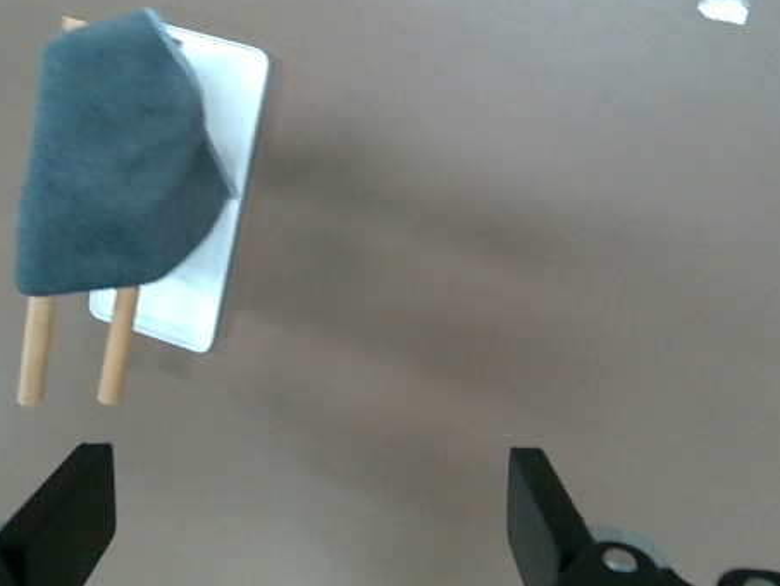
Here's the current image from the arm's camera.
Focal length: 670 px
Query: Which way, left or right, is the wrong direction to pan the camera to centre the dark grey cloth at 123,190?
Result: right
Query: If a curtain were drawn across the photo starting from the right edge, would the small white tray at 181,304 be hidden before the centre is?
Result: no
